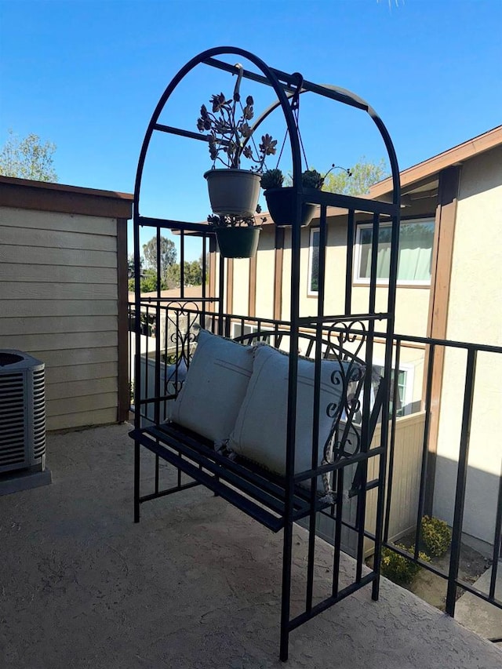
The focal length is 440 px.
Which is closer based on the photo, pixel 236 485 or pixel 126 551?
pixel 236 485

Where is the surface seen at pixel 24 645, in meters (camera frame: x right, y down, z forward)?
(-0.67, 0.92, 1.30)

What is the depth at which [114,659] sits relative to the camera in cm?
126

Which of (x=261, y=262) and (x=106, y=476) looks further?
(x=261, y=262)

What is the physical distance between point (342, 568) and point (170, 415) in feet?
3.06

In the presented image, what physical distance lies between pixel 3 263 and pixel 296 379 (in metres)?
2.42

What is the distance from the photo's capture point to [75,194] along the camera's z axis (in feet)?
9.65

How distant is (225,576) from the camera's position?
1.63m

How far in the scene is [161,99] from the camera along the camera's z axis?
5.75ft

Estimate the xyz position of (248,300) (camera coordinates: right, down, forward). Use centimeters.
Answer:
(-6, -68, 884)

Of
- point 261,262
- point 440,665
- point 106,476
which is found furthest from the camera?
point 261,262

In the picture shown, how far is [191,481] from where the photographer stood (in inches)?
94.3

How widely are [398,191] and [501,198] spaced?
4227mm

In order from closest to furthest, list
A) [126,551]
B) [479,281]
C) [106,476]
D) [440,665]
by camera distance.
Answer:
[440,665]
[126,551]
[106,476]
[479,281]

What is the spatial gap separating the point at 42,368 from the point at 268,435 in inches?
60.4

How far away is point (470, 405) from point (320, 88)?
1140mm

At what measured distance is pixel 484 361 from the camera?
4.88 meters

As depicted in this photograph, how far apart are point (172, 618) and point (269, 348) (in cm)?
95

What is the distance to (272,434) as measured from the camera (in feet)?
4.70

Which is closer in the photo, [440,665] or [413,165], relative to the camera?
[440,665]

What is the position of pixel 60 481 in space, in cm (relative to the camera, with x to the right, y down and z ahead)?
(-104, 80, 239)

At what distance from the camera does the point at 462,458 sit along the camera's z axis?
1.49 meters

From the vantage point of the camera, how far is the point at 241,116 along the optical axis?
1.73 m
